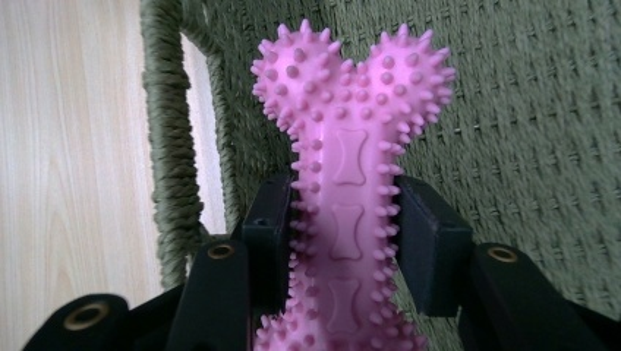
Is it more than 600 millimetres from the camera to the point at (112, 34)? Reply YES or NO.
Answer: NO
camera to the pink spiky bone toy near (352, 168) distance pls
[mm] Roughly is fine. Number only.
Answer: 79
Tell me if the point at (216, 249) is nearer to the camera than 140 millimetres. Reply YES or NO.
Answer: YES
